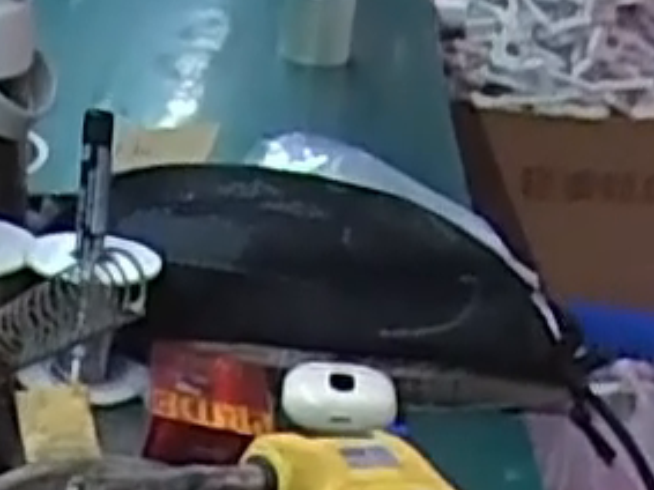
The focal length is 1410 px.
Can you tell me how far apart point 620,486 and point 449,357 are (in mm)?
101

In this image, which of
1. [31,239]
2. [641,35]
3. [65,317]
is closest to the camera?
[65,317]

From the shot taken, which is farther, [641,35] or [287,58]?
[641,35]

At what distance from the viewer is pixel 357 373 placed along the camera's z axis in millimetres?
666

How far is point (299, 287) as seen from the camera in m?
0.709

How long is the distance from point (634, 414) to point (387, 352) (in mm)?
124

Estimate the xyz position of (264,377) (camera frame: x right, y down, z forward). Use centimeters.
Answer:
(-3.0, 6.4, 68.3)

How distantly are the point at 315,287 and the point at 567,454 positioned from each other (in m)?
0.150

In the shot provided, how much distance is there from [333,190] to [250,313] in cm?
8.2

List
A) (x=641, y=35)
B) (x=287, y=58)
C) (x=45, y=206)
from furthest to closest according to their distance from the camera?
1. (x=641, y=35)
2. (x=287, y=58)
3. (x=45, y=206)

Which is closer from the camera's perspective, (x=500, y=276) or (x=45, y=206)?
(x=500, y=276)

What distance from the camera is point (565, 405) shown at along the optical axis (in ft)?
2.293

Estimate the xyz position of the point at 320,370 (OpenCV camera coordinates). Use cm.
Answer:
(-0.3, 5.8, 64.9)

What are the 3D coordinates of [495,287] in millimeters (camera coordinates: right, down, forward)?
(83, 21, 712)

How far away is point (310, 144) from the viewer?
0.883m

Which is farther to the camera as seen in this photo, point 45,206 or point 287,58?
point 287,58

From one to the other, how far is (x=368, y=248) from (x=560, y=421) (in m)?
0.126

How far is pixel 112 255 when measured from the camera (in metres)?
0.666

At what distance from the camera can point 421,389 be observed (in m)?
0.695

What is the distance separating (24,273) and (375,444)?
7.61 inches

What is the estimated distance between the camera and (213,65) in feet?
3.800

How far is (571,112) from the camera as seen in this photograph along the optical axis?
174.0 centimetres

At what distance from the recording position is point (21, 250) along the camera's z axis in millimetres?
667
